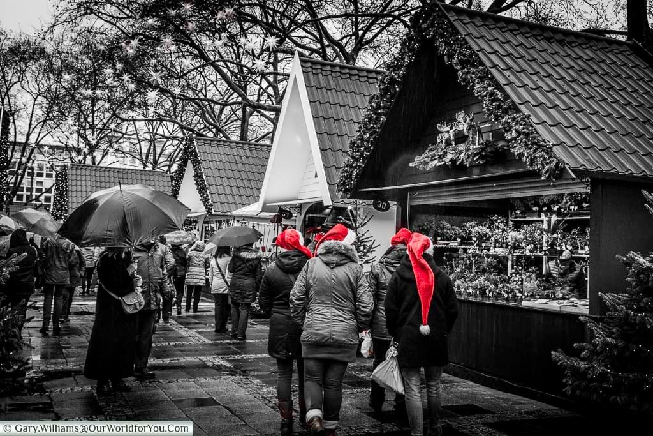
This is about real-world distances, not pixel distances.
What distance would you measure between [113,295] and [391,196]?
16.2 ft

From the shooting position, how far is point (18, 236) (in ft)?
30.3

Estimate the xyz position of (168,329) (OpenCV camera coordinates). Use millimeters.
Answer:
(-3243, 2293, 12305)

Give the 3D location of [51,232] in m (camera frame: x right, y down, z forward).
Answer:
(-5.00, 0.25, 10.88)

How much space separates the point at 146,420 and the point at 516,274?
4972mm

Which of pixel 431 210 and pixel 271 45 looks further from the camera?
pixel 271 45

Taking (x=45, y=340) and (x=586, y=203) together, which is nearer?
(x=586, y=203)

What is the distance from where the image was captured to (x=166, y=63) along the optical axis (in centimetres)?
2009

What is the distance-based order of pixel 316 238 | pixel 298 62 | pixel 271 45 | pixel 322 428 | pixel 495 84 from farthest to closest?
1. pixel 271 45
2. pixel 298 62
3. pixel 316 238
4. pixel 495 84
5. pixel 322 428

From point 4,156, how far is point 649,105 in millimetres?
10661

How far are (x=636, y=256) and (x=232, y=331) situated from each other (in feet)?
26.1

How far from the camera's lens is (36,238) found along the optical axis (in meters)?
19.9

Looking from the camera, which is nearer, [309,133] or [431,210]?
[431,210]

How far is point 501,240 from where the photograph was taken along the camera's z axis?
8.38 m

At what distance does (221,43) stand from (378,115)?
987cm

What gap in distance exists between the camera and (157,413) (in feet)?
20.1

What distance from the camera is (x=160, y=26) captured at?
17.3m

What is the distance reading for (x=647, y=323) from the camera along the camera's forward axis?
502 centimetres

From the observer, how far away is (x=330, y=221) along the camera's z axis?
11445mm

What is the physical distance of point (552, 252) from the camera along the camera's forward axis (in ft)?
25.2

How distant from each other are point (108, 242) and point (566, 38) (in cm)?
704

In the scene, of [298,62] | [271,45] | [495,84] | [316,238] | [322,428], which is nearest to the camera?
[322,428]

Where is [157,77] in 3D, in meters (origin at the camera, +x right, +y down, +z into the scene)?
(-5.51, -4.59, 19.58)
